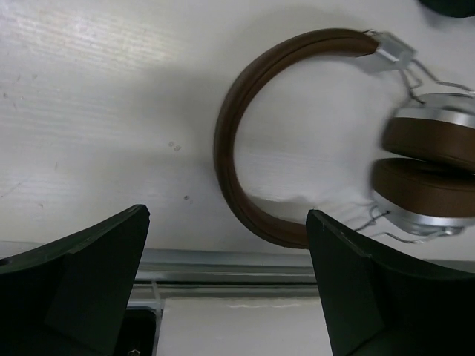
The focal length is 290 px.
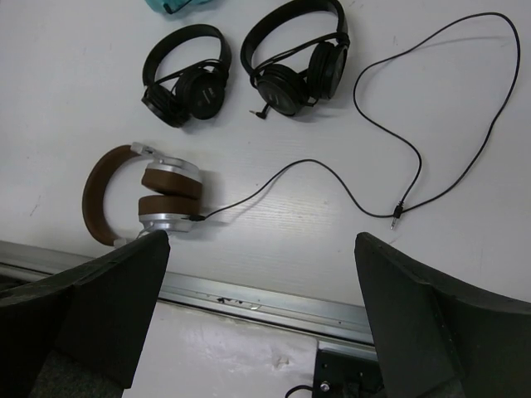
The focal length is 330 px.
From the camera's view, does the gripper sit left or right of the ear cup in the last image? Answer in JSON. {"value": "right"}
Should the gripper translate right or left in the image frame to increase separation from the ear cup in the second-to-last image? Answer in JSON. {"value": "left"}
